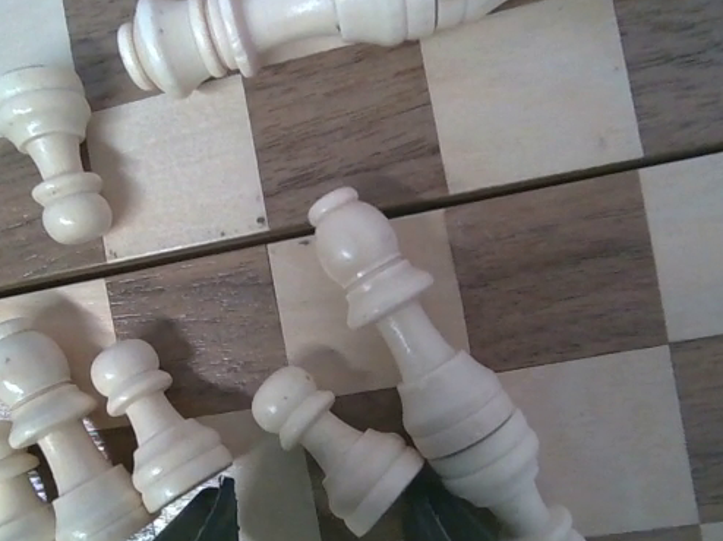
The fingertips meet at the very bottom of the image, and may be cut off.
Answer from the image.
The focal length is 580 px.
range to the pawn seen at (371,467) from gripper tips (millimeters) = 16
